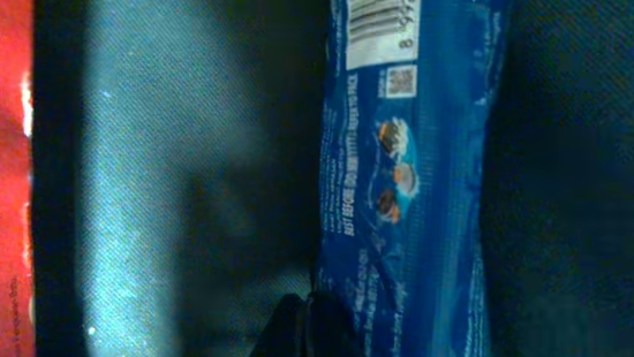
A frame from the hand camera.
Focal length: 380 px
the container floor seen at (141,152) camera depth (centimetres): 9.7
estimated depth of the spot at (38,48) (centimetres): 8.6
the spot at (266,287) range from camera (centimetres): 10.5
